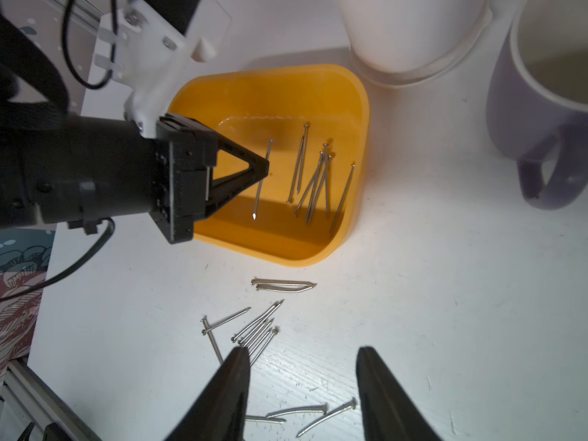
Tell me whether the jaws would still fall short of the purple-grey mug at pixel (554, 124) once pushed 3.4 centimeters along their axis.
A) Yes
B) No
A
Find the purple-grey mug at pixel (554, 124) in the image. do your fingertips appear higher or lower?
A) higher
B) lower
B
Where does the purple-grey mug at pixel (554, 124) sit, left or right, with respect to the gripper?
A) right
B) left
A
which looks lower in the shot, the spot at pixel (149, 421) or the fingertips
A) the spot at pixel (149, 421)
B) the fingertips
A
